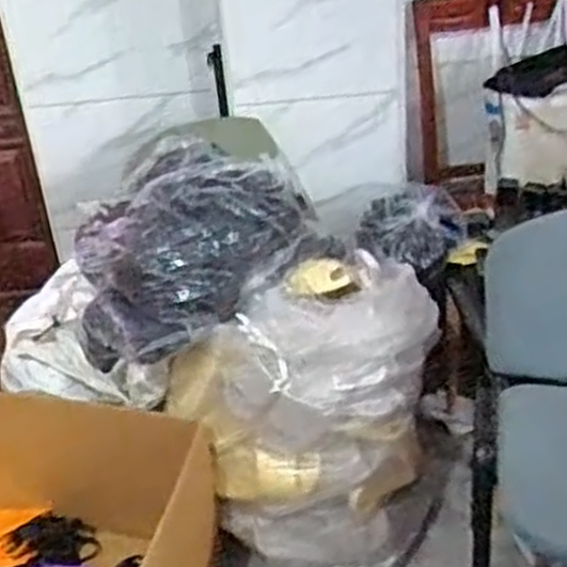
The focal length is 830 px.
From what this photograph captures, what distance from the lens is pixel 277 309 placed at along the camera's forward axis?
4.807ft

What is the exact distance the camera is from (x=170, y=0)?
192.6 cm

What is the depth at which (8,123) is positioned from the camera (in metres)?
2.239

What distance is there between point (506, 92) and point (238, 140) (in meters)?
0.588

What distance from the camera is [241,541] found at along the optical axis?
158.0 cm

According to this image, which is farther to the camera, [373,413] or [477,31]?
[477,31]

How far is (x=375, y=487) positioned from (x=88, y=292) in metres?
0.736

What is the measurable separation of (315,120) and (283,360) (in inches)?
26.49

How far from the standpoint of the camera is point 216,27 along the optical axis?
1895 millimetres

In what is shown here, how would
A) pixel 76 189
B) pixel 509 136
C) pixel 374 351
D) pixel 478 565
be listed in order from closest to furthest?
pixel 478 565
pixel 374 351
pixel 509 136
pixel 76 189

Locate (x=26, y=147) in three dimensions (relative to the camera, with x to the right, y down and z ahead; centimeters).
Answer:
(-71.2, -37.5, 226.1)

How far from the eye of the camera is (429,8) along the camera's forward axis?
1919 mm

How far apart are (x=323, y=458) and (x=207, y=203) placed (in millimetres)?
514

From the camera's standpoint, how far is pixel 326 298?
1518 millimetres

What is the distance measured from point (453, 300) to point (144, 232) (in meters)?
0.645

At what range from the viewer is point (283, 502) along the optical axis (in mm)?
1535

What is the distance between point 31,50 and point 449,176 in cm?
106.5

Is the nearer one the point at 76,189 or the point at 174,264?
the point at 174,264

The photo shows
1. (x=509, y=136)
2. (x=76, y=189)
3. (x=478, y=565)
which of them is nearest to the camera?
(x=478, y=565)

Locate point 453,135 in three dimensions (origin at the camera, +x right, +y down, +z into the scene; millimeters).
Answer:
(402, -353, 2008)

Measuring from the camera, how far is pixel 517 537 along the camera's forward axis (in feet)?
5.019

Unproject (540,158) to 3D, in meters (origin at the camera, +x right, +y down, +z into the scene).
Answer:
(0.527, -0.257, 1.748)

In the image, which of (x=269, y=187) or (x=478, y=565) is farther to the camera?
(x=269, y=187)
